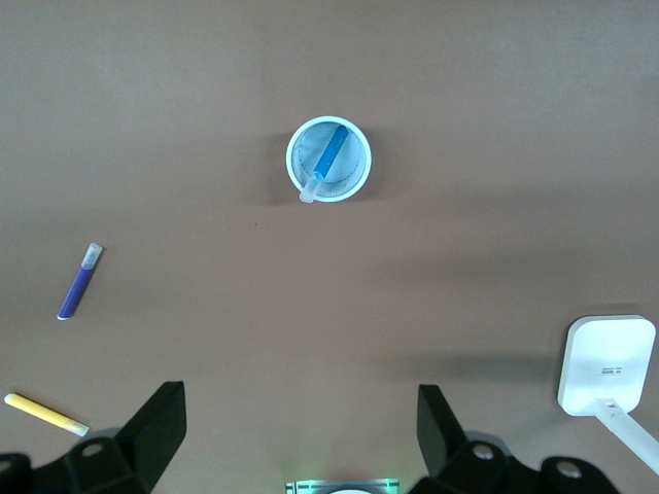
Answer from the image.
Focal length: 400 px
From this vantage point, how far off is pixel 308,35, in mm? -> 473 millimetres
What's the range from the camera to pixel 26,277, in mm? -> 570 millimetres
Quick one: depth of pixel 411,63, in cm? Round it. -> 48 centimetres
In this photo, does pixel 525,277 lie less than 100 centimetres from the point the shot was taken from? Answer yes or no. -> yes
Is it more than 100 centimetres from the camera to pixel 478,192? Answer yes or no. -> no
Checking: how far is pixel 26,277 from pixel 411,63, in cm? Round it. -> 61 centimetres
